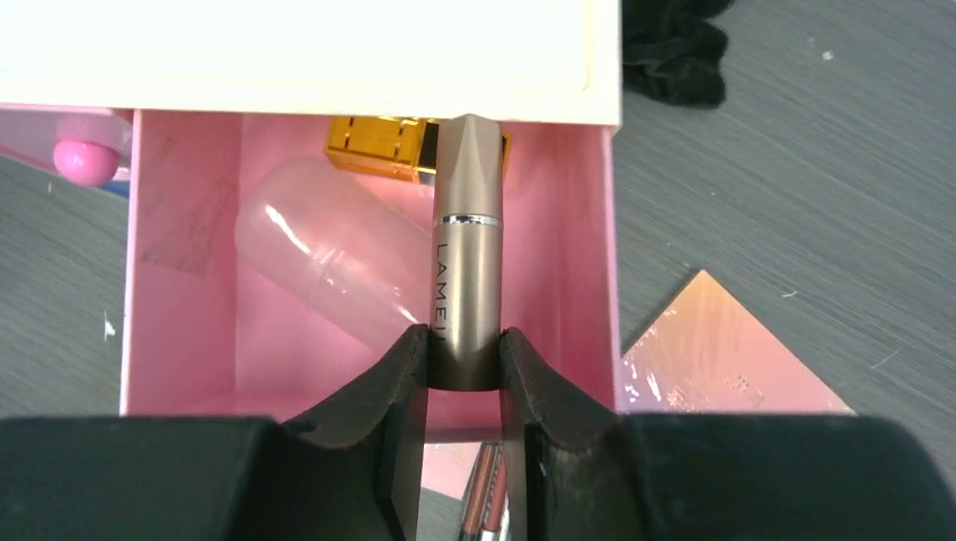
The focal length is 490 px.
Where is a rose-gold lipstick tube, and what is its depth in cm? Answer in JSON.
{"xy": [466, 236], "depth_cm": 13.7}
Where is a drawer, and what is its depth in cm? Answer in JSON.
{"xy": [230, 352], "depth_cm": 20.4}
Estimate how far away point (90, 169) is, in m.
0.177
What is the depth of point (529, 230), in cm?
21.9
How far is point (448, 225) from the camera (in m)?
0.138
